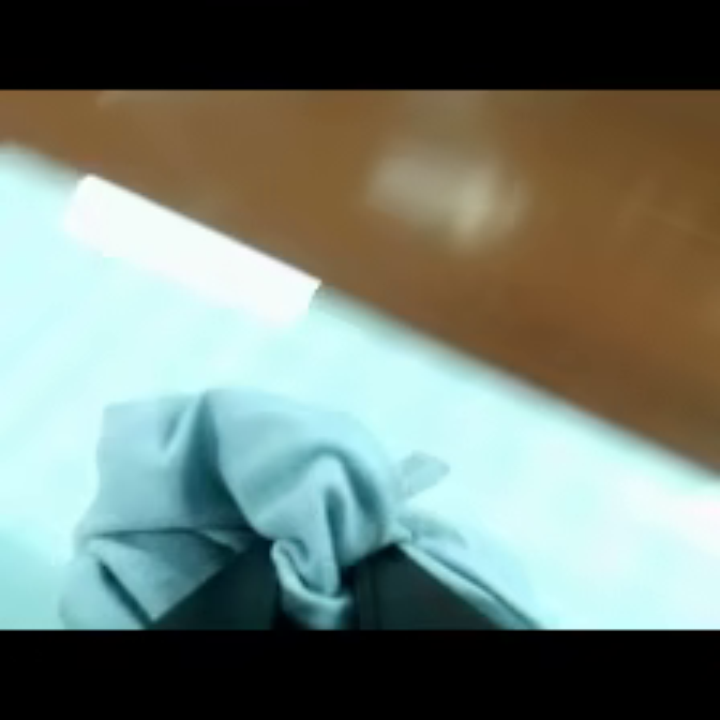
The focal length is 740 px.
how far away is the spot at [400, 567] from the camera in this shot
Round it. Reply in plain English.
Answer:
The spot at [400, 567] is at a depth of 0.16 m.
